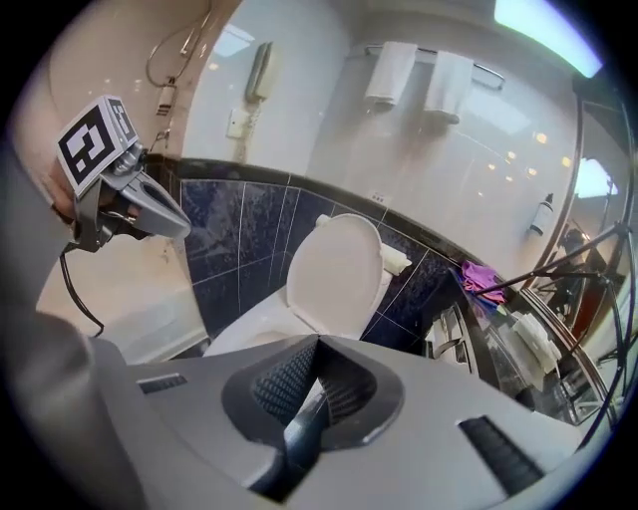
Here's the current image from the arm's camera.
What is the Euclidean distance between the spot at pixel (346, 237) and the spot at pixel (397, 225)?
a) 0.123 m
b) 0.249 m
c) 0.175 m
b)
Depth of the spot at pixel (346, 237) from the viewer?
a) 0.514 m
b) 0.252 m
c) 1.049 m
a)
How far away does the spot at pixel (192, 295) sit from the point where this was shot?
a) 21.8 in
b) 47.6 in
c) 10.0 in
a)
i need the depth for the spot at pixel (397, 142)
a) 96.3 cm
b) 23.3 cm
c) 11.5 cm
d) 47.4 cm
d)
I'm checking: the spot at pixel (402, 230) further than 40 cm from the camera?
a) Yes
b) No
a)
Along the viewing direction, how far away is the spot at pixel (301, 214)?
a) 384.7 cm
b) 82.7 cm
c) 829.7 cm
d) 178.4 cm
b)
